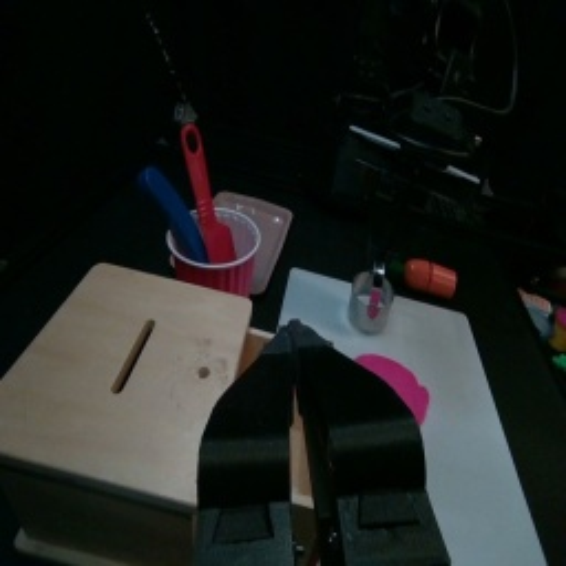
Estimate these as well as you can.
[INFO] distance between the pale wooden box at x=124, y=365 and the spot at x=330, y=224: 50 centimetres.
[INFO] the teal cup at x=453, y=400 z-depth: Teal cup not found.
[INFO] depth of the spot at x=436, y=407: 43 centimetres.
